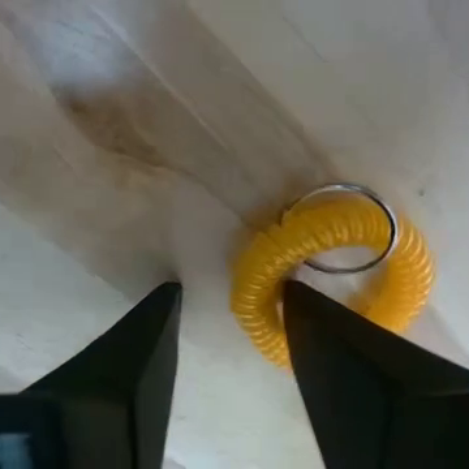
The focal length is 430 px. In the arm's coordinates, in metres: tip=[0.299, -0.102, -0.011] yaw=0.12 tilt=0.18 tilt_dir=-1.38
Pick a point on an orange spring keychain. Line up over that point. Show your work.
Orange spring keychain: at (330, 266)
Going straight down, the gripper lands at: (238, 305)
Offset right in the picture ≈ 0.023 m
Offset up in the picture ≈ 0.011 m
Picture right, in the arm's axes = (cos(yaw), sin(yaw)) = (cos(0.12), sin(0.12)) = (0.993, 0.120)
Picture up, in the arm's axes = (-sin(yaw), cos(yaw)) = (-0.120, 0.993)
Move = offset right * picture right + offset up * picture up = 0.023 * (0.993, 0.120) + 0.011 * (-0.120, 0.993) = (0.022, 0.014) m
New position = tip + move = (0.299, -0.102) + (0.022, 0.014) = (0.321, -0.088) m
Length of the move = sqrt(0.022^2 + 0.014^2) = 0.026 m
Lined up to begin with (within 0.02 m)? 0.026 >= 0.02, so no
